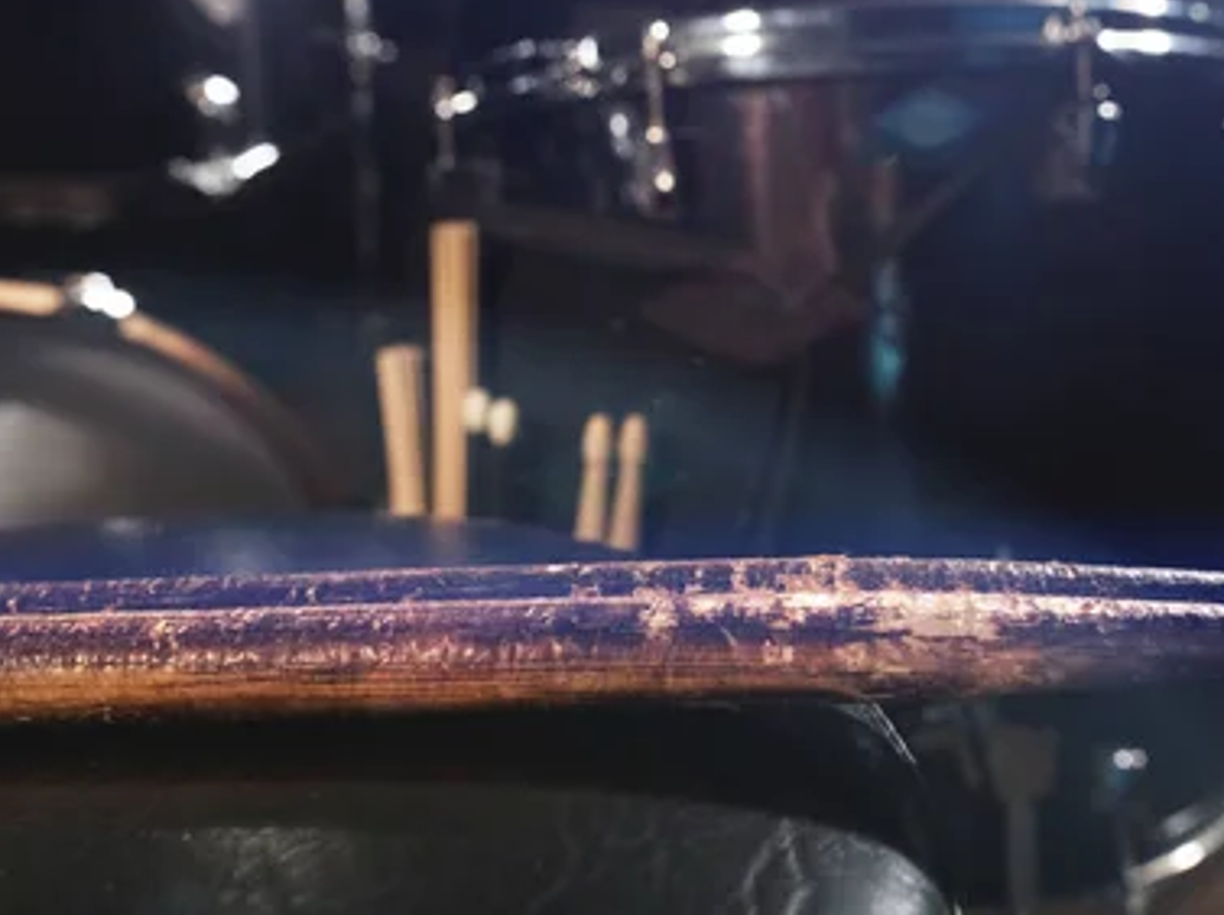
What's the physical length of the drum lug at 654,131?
3.6 in.
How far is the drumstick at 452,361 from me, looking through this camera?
38.8 in.
